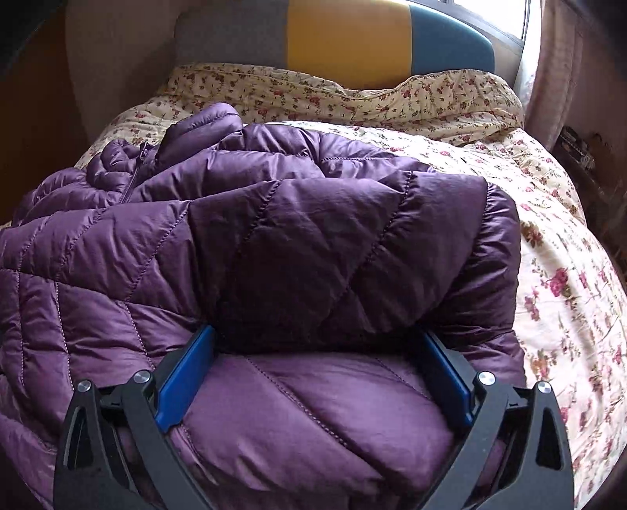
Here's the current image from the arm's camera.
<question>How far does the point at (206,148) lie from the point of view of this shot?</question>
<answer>Around 0.163 metres.</answer>
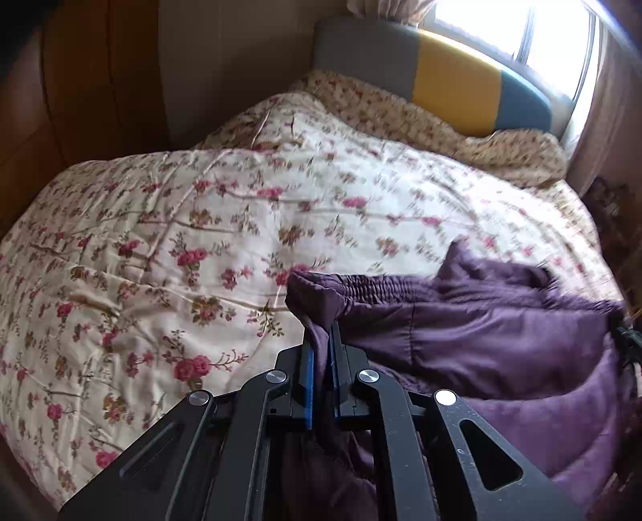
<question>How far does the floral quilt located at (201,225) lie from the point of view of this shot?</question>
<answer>Around 0.239 metres.</answer>
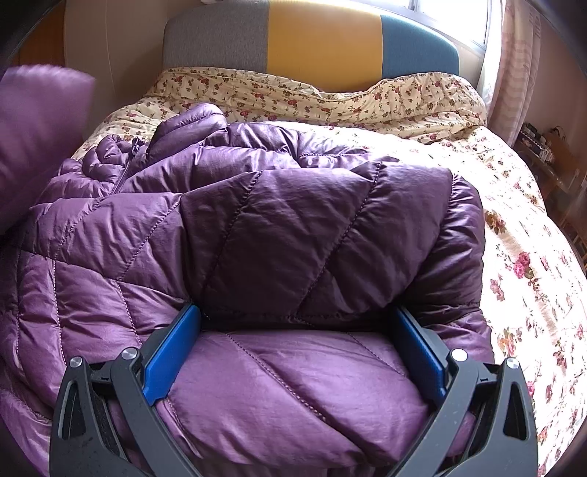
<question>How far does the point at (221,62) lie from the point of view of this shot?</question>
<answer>Around 0.522 metres.</answer>
